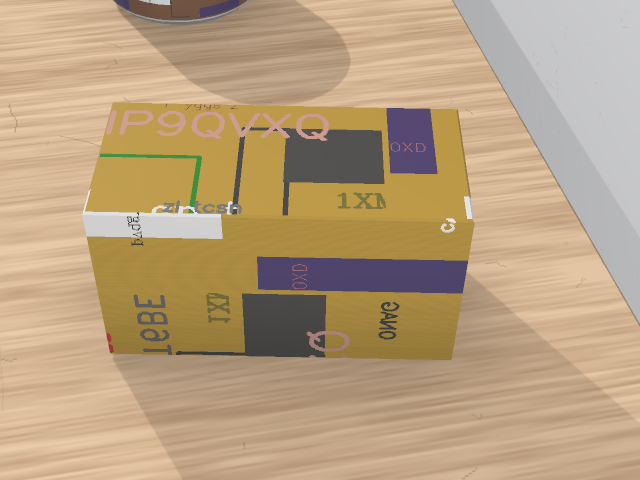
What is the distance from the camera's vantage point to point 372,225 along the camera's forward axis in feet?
1.067

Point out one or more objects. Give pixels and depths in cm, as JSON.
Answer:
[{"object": "box", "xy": [280, 230], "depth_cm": 32.7}]

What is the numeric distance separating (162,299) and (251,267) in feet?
0.118

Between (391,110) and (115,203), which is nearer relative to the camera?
(115,203)

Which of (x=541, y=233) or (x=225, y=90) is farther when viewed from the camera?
(x=225, y=90)

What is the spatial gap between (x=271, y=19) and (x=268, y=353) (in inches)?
9.32

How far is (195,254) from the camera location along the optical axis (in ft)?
1.100

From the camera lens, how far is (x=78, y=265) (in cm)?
40.6

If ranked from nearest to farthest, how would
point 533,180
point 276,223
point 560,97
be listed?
1. point 276,223
2. point 533,180
3. point 560,97

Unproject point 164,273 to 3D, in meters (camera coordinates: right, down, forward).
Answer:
(-0.053, 0.011, 0.342)

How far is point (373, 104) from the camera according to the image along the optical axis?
1.603 feet

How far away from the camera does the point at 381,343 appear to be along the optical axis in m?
0.366

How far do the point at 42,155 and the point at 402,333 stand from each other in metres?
0.197

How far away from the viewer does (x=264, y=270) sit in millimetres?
340

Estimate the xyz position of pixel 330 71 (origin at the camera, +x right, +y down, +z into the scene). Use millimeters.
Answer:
(5, -86, 508)

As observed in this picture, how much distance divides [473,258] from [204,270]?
4.94 inches

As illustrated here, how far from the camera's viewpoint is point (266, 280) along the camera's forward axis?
1.128 ft

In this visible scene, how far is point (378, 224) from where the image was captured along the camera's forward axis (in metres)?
0.325
